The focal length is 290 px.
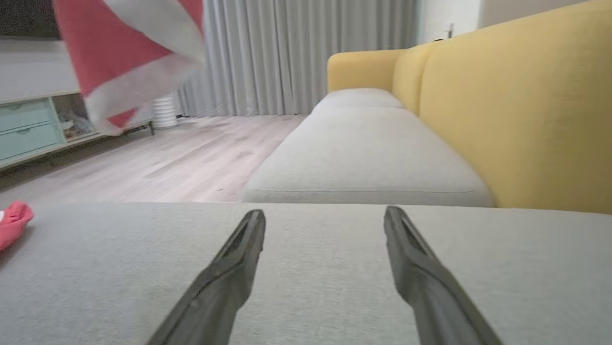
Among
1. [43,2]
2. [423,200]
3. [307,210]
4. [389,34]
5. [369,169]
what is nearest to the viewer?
[307,210]

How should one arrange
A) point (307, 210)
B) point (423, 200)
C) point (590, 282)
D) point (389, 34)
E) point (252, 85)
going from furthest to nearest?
point (252, 85)
point (389, 34)
point (423, 200)
point (307, 210)
point (590, 282)

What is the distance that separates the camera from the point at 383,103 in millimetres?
1681

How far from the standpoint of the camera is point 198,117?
4050 millimetres

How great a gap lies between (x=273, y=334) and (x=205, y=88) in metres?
4.085

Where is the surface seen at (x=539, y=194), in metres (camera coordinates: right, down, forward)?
(0.434, 0.041, 0.519)

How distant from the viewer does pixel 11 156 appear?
70.70 inches

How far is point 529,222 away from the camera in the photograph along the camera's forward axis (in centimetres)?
37.6

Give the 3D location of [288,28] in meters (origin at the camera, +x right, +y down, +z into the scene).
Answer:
(-0.202, -1.656, 3.550)

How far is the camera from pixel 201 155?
223.6 cm

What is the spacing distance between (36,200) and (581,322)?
217.9 cm

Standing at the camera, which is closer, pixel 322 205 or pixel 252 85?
pixel 322 205

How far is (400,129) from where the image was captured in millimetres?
1009

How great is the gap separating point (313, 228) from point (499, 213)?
26.7 centimetres

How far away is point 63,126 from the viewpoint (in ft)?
7.458

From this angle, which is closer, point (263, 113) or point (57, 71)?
point (57, 71)

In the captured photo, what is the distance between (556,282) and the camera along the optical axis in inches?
10.19

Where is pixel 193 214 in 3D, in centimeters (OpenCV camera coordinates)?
(-17.2, 6.5, 45.9)

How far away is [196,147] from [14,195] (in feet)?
3.734

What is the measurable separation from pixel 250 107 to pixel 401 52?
2014 millimetres

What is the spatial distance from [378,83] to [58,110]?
8.673 ft

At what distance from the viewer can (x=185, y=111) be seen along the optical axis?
13.311 feet

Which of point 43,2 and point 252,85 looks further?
point 252,85
